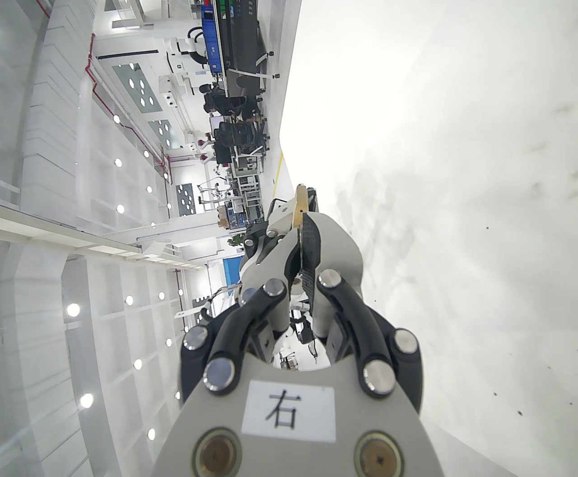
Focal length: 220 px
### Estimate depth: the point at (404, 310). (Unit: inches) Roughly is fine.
That's 10 in.

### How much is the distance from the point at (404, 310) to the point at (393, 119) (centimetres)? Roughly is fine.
That's roughly 21 cm.

